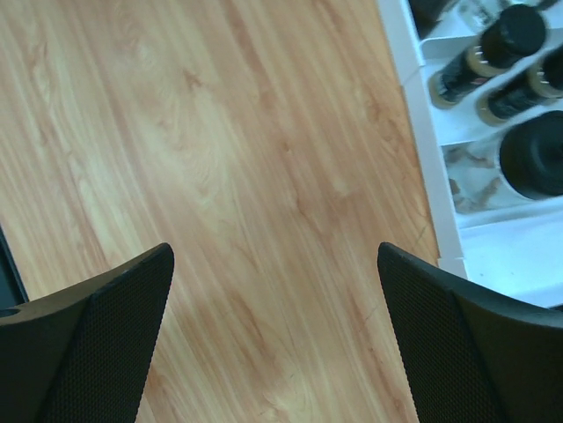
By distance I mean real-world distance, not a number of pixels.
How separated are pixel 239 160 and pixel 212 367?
188 millimetres

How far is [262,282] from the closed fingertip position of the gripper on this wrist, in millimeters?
170

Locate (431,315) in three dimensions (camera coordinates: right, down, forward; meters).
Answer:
(0.045, 0.031, 0.100)

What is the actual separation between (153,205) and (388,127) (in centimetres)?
24.3

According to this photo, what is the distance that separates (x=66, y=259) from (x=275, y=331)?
0.639 ft

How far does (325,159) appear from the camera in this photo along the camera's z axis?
0.335m

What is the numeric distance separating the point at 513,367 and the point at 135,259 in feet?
0.381

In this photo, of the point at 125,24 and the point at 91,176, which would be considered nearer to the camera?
the point at 91,176

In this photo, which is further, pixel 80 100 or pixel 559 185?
pixel 80 100

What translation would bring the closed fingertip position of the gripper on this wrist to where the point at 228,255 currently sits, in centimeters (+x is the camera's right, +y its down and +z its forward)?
(-4.4, 2.1, 16.3)

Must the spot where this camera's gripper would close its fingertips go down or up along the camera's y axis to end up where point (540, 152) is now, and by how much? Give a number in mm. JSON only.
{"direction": "up", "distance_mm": 60}

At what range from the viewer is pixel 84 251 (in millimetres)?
297

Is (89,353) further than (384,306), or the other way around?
(384,306)

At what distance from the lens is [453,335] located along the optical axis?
0.087 m

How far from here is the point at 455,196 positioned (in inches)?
12.50

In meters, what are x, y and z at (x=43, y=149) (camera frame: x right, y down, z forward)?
(-0.211, -0.054, 0.303)

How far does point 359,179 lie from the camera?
13.24 inches

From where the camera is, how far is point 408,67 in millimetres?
332

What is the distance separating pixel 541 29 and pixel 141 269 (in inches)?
12.64

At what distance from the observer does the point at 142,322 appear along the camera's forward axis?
0.117 metres

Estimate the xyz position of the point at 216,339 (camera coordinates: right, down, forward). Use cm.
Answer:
(-5.4, 11.5, 30.1)

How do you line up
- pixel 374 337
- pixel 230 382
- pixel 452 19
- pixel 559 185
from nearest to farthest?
pixel 559 185
pixel 230 382
pixel 374 337
pixel 452 19

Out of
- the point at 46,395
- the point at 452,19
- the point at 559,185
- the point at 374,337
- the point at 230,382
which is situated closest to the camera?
the point at 46,395

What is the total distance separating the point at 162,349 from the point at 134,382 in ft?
0.660

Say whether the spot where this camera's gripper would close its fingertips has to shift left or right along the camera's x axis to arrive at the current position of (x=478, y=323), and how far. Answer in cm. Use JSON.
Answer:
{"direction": "right", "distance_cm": 4.7}

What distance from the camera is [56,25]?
31.8 centimetres

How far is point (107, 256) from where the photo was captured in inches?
11.76
